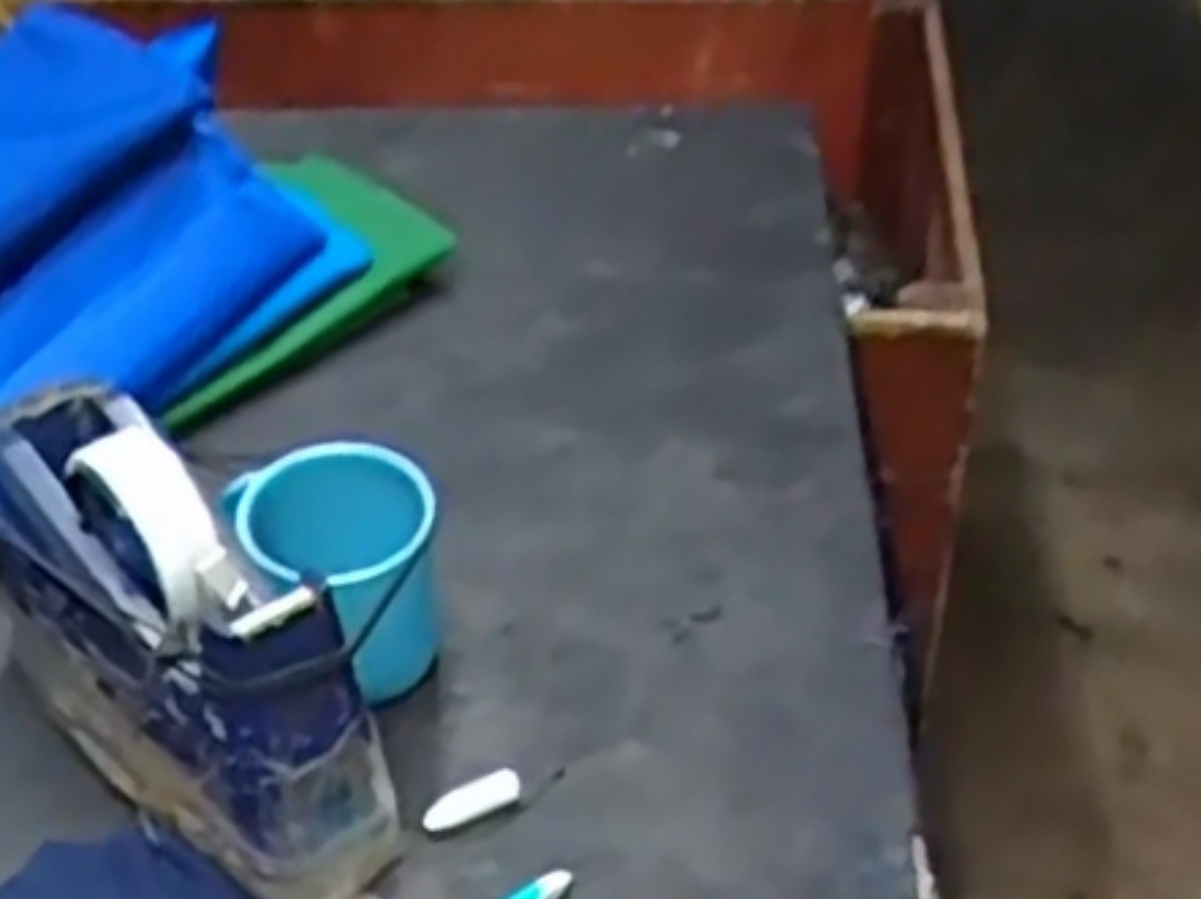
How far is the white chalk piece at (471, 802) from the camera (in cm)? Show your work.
Edge pixels: (420, 823), (521, 781)
Real size ≈ 4.0 cm
Apparent size = √((521 − 420)² + (823 − 781)²) = 109 px
Focal length ≈ 1780 px
Depth = focal length × real size / apparent size = 1780 × 4.0 / 109 = 65.3 cm
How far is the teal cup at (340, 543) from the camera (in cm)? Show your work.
Edge pixels: (367, 441), (367, 703)
Real size ≈ 10.2 cm
Apparent size = 703 − 441 = 262 px
Depth = focal length × real size / apparent size = 1780 × 10.2 / 262 = 69.3 cm
